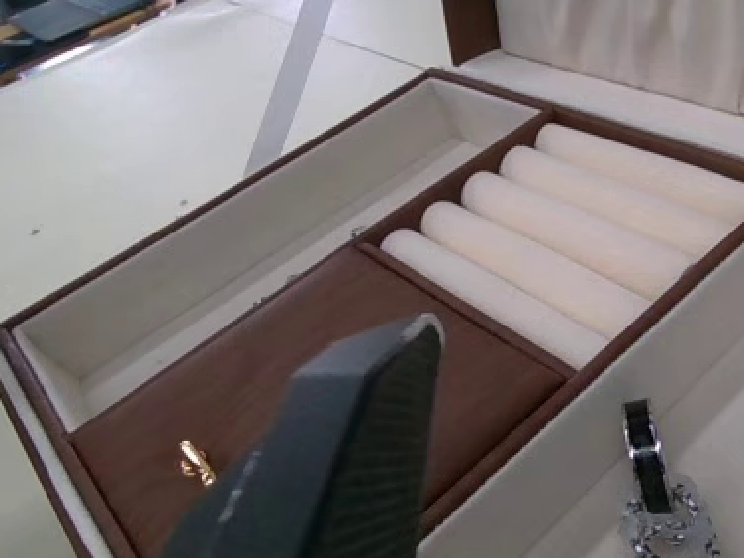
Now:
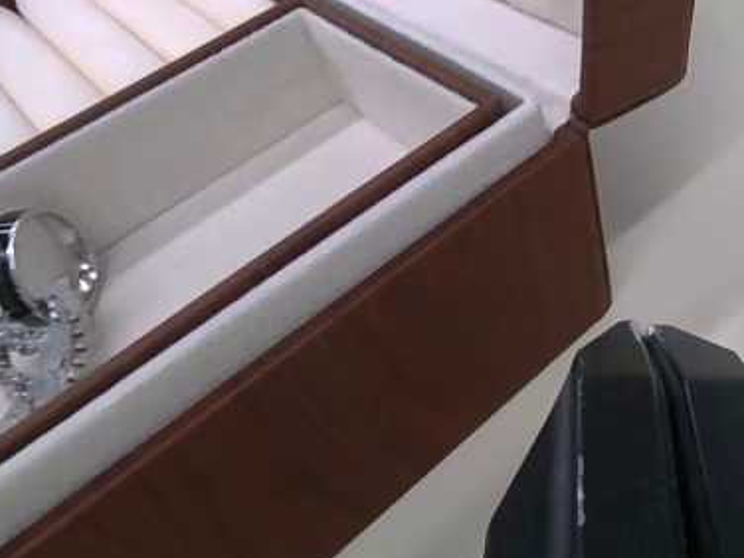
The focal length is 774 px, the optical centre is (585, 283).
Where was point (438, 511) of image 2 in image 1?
out of view
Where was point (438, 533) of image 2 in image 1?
out of view
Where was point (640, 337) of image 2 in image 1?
on the gripper
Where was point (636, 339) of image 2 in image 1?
on the gripper
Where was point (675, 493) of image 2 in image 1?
on the gripper
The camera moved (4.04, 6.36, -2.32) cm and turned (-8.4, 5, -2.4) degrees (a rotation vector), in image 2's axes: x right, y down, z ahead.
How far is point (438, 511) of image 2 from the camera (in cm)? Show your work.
In image 1: out of view, so can't triangulate
Estimated depth ≈ 14.9 cm
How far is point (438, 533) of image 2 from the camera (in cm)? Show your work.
In image 1: out of view, so can't triangulate
Estimated depth ≈ 14.6 cm
